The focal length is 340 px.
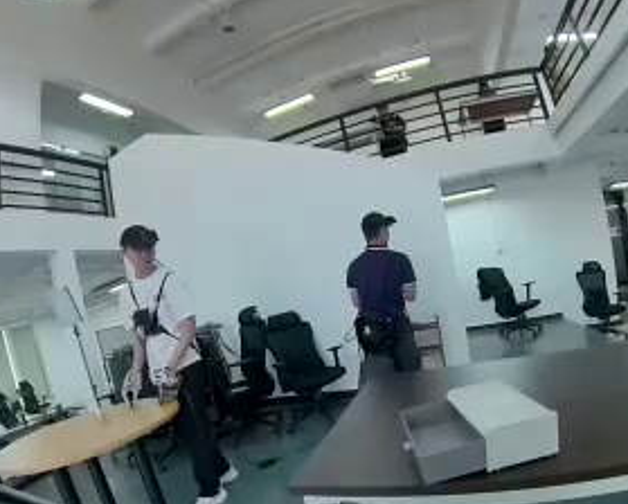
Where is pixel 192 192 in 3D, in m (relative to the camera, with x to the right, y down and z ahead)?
(-1.432, -0.738, 4.066)

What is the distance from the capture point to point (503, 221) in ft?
16.48

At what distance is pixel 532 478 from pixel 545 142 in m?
5.18

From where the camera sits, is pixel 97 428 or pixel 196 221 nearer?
pixel 97 428

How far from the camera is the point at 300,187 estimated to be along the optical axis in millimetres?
3656

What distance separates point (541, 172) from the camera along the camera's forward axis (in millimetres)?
4852

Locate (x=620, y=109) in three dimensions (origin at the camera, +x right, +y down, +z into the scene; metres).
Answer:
(3.090, -1.702, 2.815)

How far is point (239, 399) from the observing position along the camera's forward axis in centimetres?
302.4

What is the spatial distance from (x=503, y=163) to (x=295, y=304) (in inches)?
136.25

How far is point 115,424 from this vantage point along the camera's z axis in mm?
1362

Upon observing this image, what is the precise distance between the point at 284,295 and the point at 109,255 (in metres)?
2.70

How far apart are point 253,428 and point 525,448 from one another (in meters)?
3.09

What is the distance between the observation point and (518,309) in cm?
436.0

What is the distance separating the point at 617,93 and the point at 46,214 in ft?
20.29

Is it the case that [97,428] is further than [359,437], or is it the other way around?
[97,428]

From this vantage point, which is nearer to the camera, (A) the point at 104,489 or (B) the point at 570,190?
(A) the point at 104,489

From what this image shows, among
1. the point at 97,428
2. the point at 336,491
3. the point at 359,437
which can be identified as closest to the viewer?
the point at 336,491

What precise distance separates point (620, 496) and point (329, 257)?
9.854 ft

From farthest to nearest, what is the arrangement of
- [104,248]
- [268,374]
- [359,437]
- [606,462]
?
[104,248], [268,374], [359,437], [606,462]

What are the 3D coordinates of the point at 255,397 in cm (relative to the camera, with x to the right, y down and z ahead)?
(-58.9, 137.8, 306.5)

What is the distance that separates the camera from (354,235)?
343.1 cm

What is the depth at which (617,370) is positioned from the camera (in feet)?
2.38

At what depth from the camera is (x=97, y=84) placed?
4554mm
